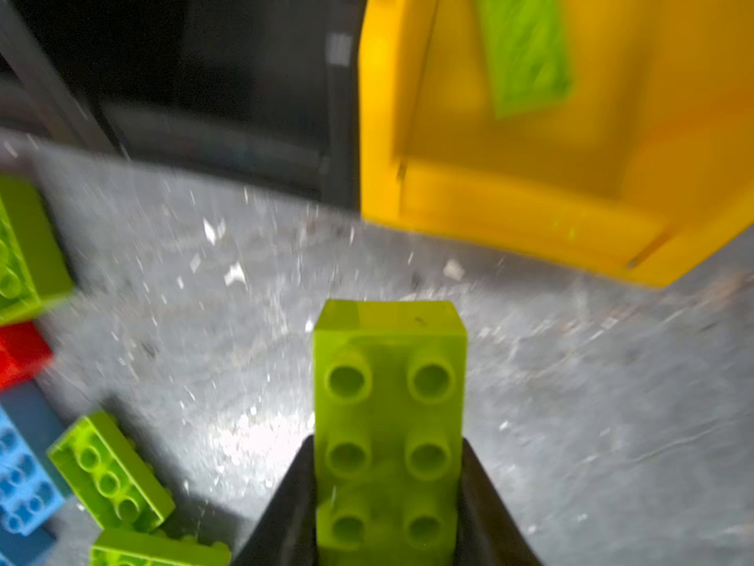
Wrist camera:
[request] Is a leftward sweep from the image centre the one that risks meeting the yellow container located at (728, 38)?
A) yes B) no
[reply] B
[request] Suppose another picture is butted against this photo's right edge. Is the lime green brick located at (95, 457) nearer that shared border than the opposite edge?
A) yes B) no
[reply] B
